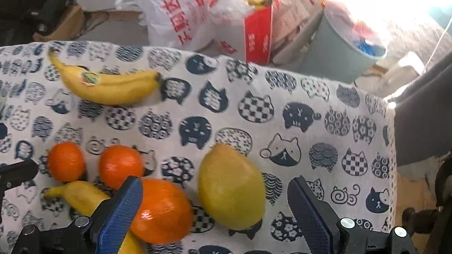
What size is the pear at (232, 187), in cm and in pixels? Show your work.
Real size ~ 6.0 cm
Opposite edges: (208, 214), (254, 164)
Apparent size = sqrt((254 - 208)**2 + (214 - 164)**2) = 68 px
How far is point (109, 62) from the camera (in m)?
0.252
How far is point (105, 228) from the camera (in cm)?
6.8
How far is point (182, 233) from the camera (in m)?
0.166
